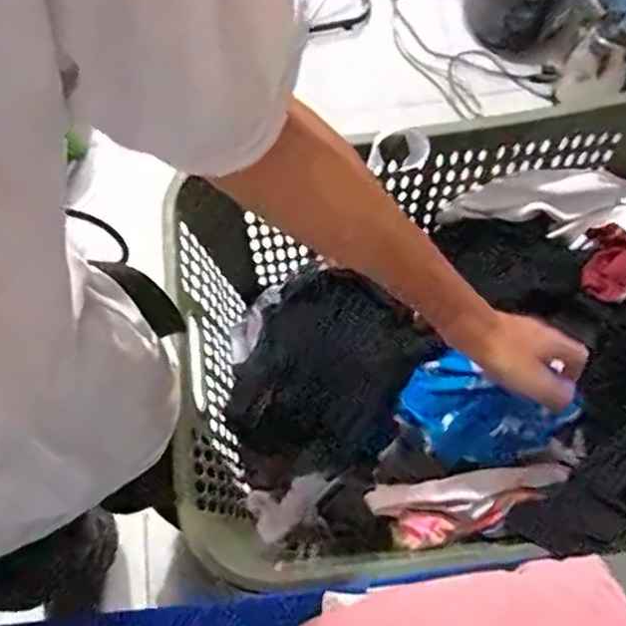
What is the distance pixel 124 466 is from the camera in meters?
0.46

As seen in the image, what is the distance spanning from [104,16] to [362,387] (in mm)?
518

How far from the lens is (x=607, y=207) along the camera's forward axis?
740 mm

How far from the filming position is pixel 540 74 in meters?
1.58

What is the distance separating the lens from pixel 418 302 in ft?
1.60

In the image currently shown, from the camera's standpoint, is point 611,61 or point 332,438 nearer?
point 332,438

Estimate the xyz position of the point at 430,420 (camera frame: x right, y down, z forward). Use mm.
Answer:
(112, 103, 647)

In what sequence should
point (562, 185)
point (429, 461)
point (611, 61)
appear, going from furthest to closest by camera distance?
point (611, 61) > point (562, 185) > point (429, 461)

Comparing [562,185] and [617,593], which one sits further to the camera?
[562,185]

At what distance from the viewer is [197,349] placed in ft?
2.14

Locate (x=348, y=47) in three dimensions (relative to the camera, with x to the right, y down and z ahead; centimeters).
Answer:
(9.2, -69.4, 177.8)

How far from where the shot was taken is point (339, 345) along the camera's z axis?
71.0 centimetres

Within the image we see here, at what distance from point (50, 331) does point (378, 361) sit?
0.42 meters

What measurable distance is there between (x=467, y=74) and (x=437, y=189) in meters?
1.02

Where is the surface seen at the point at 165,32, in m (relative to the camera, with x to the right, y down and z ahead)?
(-0.055, -0.106, 0.255)

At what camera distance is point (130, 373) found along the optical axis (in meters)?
0.47

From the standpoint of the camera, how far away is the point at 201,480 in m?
0.59

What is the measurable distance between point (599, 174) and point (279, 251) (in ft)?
1.23

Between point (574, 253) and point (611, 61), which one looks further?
point (611, 61)

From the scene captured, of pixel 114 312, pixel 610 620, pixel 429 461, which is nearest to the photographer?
pixel 610 620

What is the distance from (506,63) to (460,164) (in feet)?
3.32

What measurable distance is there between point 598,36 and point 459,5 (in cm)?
37.5

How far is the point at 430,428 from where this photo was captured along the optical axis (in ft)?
2.12
